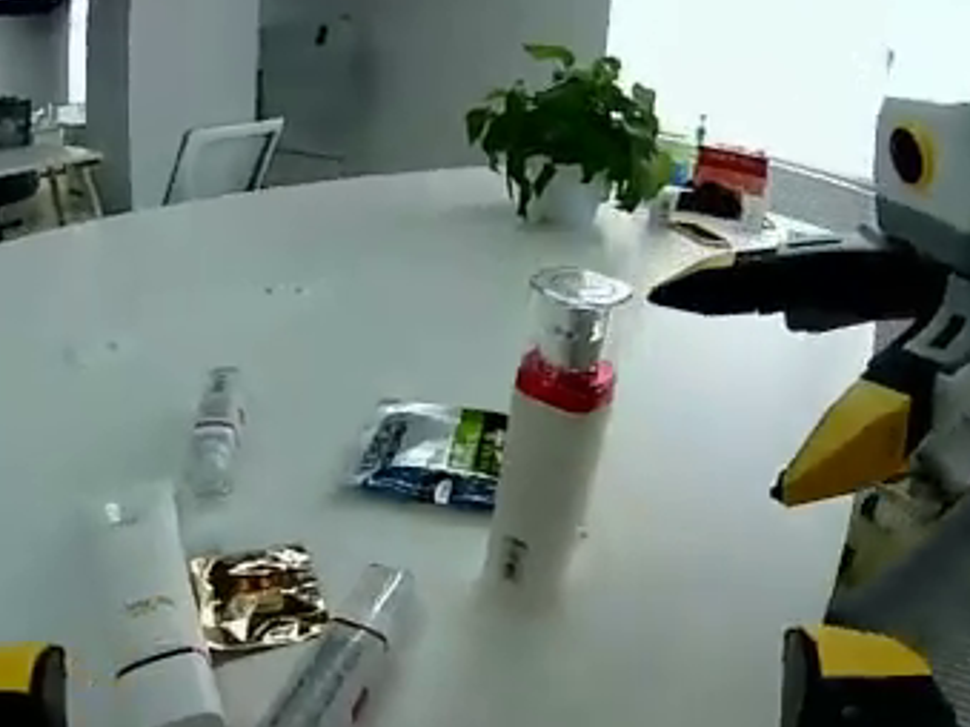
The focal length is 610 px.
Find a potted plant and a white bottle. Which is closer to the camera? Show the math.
Potted plant: at (573, 124), depth ≈ 95.4 cm
White bottle: at (550, 467), depth ≈ 25.4 cm
Comparison: 25.4 < 95.4
Closer to the camera: white bottle
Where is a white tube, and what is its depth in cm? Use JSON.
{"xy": [153, 625], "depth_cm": 22.8}
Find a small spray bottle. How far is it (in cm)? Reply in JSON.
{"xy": [213, 436], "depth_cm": 36.9}
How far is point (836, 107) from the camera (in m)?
1.775
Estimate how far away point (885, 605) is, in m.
0.233
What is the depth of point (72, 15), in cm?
466.2
